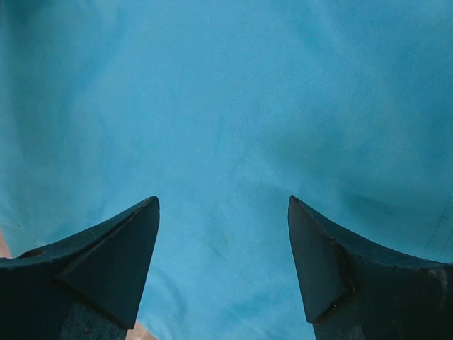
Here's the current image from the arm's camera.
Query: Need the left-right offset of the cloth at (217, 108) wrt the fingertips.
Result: 0.7 cm left
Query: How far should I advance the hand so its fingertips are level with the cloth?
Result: Roughly 9.0 cm
